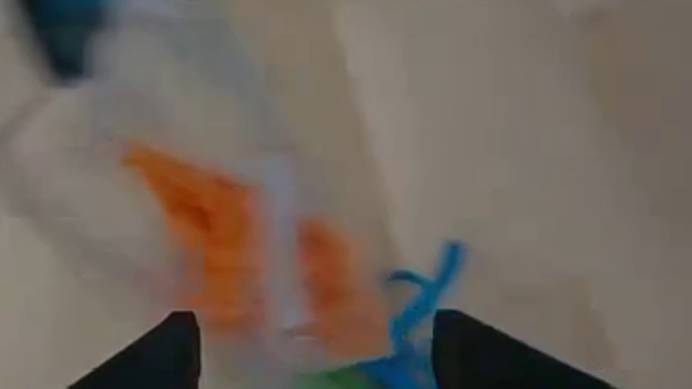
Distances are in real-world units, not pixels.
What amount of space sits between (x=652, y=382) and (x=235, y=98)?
285 mm

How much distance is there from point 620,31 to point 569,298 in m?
0.168

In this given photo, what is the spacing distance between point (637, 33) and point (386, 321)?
0.225 meters

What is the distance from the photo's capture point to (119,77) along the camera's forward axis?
1.415 ft

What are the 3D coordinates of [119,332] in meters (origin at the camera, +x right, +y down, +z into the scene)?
(-0.135, 0.082, 0.348)

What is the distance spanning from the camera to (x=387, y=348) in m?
0.323

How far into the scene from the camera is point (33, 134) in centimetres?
42.1

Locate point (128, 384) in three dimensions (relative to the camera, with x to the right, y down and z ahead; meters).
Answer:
(-0.027, 0.023, 0.072)

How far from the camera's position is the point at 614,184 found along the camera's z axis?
34.9 cm

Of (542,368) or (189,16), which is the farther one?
(189,16)

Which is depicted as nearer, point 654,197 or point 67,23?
point 67,23

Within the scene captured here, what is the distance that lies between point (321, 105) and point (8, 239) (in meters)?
0.226

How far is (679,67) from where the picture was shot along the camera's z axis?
37.3 cm

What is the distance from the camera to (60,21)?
0.463ft

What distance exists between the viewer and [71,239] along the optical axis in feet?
1.248

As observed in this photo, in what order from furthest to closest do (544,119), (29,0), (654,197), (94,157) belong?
(94,157)
(544,119)
(654,197)
(29,0)

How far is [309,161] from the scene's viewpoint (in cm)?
38.0

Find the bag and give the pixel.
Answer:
(225,235)

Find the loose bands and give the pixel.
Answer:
(389, 388)
